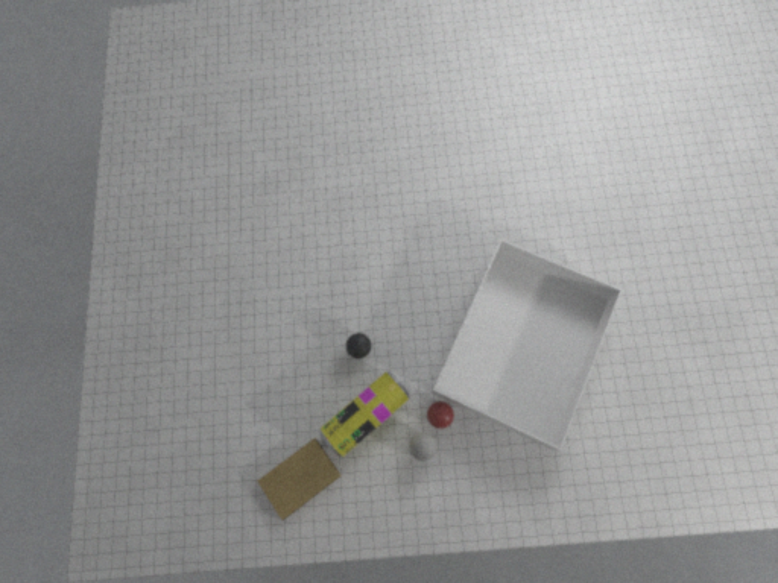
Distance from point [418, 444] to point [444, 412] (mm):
58 mm
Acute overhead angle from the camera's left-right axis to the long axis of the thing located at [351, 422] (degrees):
41 degrees
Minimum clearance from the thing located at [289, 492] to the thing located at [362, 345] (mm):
129 mm
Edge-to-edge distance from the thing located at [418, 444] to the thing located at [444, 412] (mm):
12 mm
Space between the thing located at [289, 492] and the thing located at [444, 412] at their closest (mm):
148 mm
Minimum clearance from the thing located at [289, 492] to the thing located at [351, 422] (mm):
12 mm
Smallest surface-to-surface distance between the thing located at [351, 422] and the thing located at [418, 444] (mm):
43 mm
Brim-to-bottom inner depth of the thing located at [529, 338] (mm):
54 mm
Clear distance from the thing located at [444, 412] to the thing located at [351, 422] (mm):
30 mm
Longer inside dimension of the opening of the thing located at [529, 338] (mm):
245 mm
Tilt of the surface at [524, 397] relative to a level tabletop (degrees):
0 degrees
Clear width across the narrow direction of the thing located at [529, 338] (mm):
186 mm
